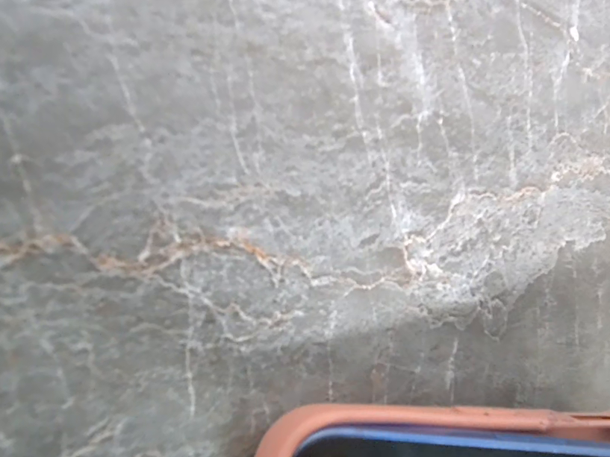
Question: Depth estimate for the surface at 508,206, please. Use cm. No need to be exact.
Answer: 14 centimeters

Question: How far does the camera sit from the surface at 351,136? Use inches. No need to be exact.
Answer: 4 inches

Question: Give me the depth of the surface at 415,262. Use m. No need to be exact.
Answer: 0.12 meters

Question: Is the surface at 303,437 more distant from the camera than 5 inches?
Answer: no

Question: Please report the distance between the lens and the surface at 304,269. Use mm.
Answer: 106 millimeters

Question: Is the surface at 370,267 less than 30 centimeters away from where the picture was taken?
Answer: yes

